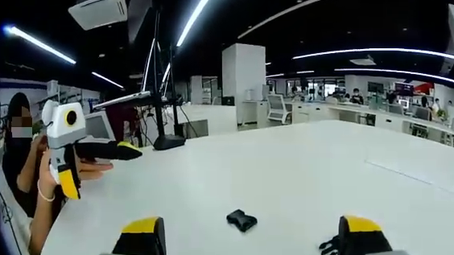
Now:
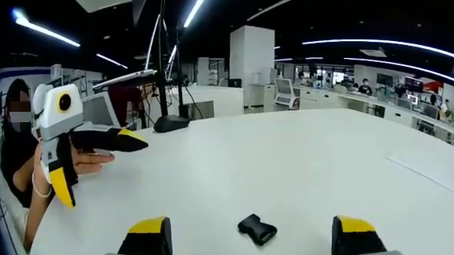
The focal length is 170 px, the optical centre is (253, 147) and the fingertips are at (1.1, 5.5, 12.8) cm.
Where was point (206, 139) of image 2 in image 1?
[202, 155]
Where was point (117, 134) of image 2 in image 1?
[117, 145]
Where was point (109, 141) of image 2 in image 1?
[109, 151]
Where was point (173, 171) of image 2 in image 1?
[172, 182]
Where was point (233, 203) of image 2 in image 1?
[225, 206]
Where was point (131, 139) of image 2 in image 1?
[129, 149]
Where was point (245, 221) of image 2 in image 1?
[232, 215]
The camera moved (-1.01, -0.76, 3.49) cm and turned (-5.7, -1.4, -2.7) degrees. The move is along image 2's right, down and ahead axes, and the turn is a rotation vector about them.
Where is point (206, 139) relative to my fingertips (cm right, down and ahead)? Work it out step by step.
Same point in image 1: (202, 155)
Lens distortion: small
With the camera's turn undone = (202, 155) rotated by (5.7, 1.4, 2.7) degrees = (207, 136)
Disparity in y = 136 - 139 = -3 px, too small to triangulate
Estimated depth ≈ 36.0 cm
Right of the camera ≈ -10.2 cm
Down from the camera ≈ -1.6 cm
Offset = (right, down, depth) - fingertips = (-10.2, -1.6, 36.0) - (1.1, 5.5, 12.8) = (-11.3, -7.1, 23.2) cm
Between the fingers? no
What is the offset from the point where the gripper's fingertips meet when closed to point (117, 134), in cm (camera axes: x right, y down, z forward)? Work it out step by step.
Same point in image 1: (117, 145)
Lens distortion: too large to triangulate
Estimated depth ≈ 19.1 cm
Right of the camera ≈ -20.0 cm
Down from the camera ≈ -1.8 cm
Offset = (right, down, depth) - fingertips = (-20.0, -1.8, 19.1) - (1.1, 5.5, 12.8) = (-21.1, -7.3, 6.3) cm
Between the fingers? no
